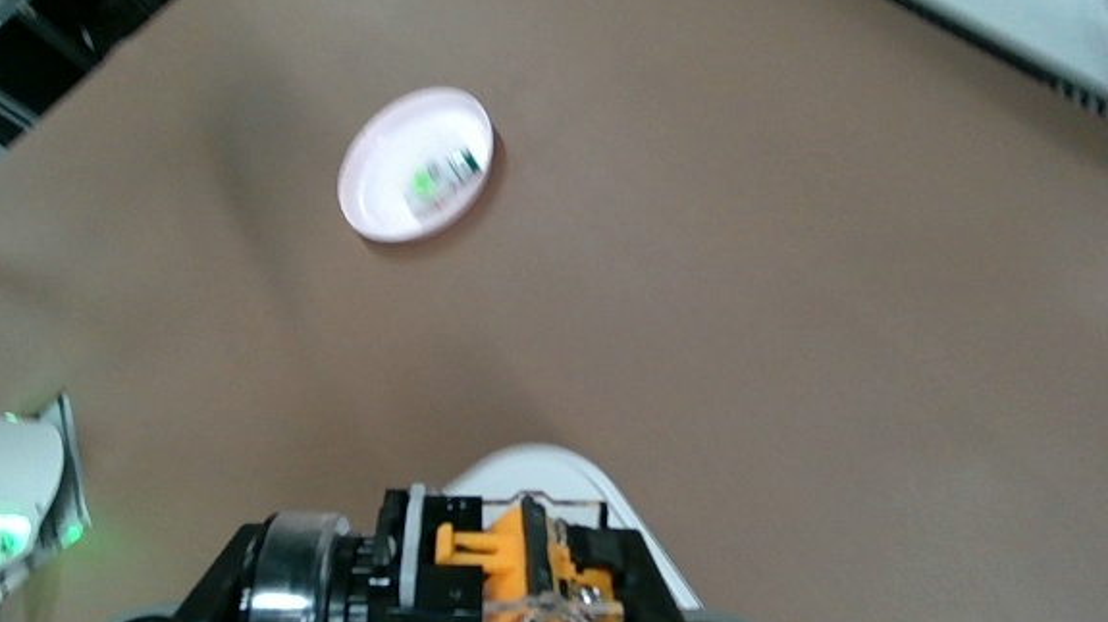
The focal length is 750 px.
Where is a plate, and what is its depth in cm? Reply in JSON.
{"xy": [417, 166], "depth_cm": 79.1}
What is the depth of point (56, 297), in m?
0.992
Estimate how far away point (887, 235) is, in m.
0.560
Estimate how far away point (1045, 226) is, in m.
0.516
